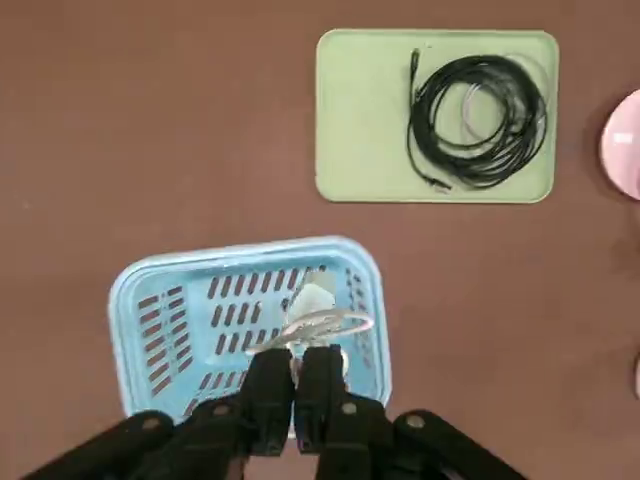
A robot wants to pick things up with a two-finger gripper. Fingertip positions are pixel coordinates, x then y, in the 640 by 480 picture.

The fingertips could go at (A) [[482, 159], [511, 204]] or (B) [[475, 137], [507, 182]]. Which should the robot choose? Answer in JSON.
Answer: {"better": "B", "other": "finger_hits_object"}

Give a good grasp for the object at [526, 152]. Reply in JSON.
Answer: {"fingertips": [[483, 132], [510, 181]]}

